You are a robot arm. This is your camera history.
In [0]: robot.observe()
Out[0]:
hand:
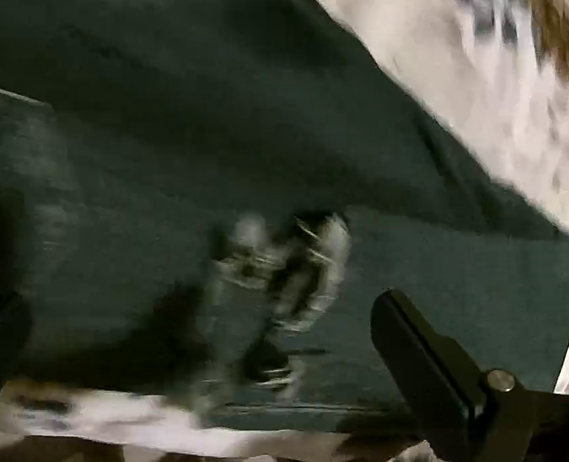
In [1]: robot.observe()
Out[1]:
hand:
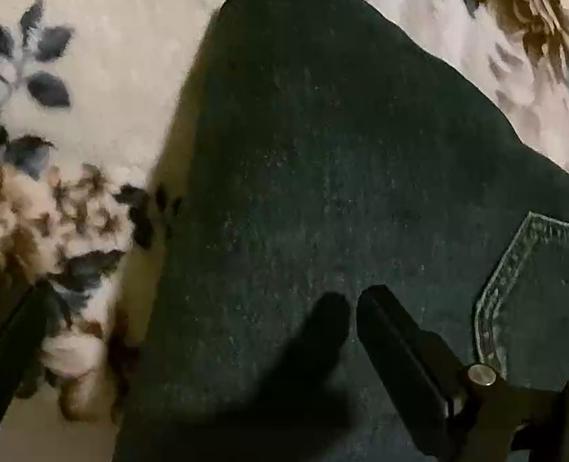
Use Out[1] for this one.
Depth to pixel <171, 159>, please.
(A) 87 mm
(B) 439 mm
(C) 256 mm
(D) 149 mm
D

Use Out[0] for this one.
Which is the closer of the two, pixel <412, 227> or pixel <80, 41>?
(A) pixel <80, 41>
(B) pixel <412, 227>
A

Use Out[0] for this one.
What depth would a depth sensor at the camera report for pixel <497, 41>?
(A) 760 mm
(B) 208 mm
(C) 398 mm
B

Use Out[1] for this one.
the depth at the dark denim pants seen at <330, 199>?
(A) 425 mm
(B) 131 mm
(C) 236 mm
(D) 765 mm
B

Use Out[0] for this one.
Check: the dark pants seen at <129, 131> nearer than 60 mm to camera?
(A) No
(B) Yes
A

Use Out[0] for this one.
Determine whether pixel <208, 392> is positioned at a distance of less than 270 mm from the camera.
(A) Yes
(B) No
A

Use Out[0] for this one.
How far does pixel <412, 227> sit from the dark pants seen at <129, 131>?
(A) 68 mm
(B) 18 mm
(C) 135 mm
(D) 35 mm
C

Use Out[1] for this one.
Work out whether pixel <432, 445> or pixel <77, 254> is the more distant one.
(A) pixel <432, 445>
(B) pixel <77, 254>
B

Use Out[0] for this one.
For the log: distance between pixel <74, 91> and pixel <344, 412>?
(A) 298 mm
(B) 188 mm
B

